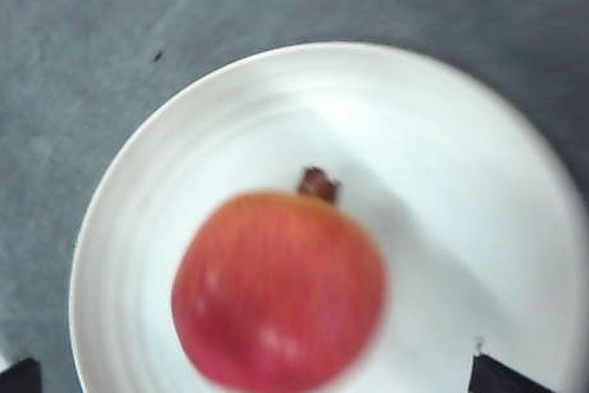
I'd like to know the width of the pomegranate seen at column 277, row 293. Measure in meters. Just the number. 0.073
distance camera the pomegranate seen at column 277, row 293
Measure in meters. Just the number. 0.178
